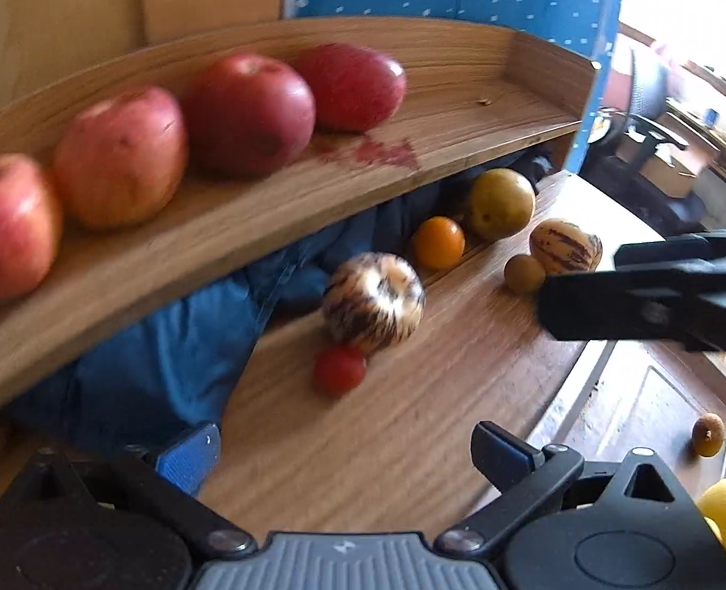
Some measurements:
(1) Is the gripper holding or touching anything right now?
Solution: No, the gripper's jaws are open and don't appear to be holding anything.
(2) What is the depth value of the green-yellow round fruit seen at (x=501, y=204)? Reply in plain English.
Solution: Maybe 26.1 centimetres.
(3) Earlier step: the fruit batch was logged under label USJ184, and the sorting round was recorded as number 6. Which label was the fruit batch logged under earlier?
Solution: Label USJ184
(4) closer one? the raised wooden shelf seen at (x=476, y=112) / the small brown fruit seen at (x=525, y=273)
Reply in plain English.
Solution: It's the small brown fruit.
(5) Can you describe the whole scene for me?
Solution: Several reddish fruits sit in a row on a raised wooden shelf with a reddish stain on it, and dark blue fabric is tucked underneath. On the wooden surface below are a purple-striped round fruit, a small red one, an orange one and a few others, with the open gripper in the foreground. A desk chair and some clutter are visible in the background at the upper right.
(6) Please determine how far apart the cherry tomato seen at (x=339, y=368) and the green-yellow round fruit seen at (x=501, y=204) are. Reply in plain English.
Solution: The distance is about 16.4 centimetres.
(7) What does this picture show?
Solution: It shows an open gripper over a wooden surface with various fruits, some on a raised shelf and others below it.
